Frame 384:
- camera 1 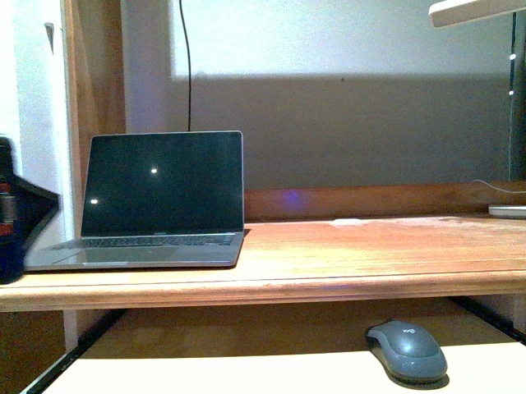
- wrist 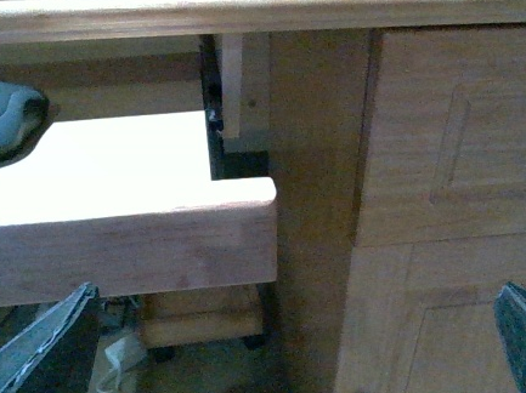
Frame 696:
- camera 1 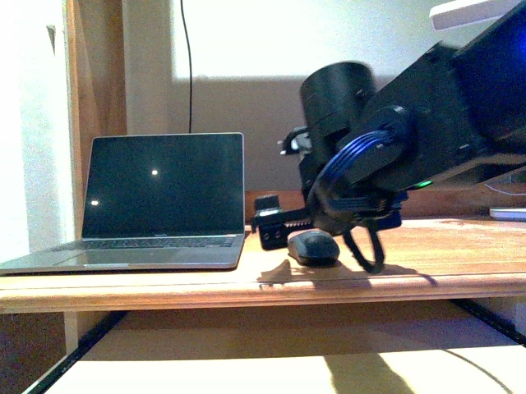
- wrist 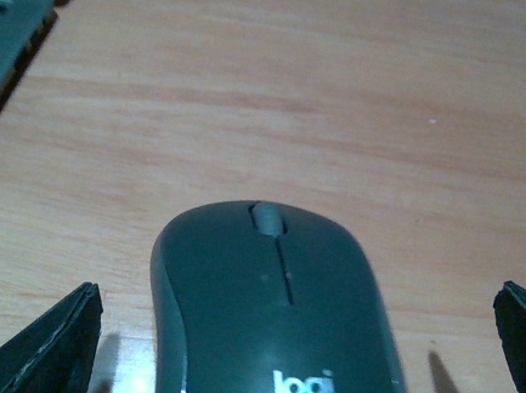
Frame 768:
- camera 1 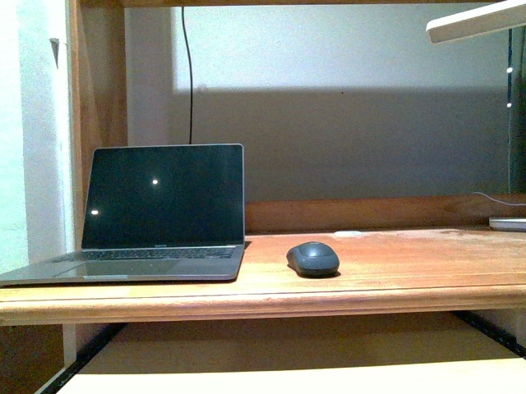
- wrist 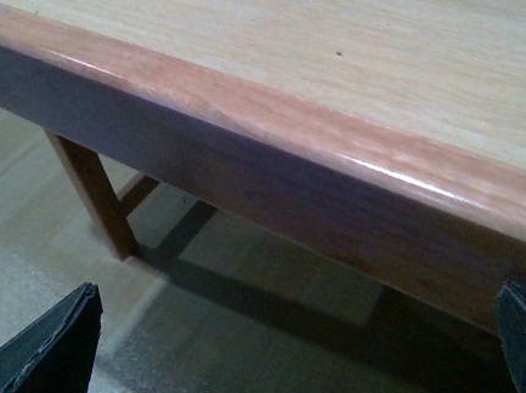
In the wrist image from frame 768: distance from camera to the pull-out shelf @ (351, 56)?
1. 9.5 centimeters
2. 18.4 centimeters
2
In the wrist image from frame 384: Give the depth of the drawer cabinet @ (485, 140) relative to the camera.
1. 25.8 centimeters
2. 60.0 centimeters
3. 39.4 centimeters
3
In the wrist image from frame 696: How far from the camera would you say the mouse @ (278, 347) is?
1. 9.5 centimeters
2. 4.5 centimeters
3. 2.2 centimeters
1
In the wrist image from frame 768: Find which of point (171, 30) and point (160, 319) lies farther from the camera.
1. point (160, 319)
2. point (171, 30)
1
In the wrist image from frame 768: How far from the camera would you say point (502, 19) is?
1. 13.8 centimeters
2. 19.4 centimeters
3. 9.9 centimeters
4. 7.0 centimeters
2
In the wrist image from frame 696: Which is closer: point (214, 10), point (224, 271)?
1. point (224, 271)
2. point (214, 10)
1
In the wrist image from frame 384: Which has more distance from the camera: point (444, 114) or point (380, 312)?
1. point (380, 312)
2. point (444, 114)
1
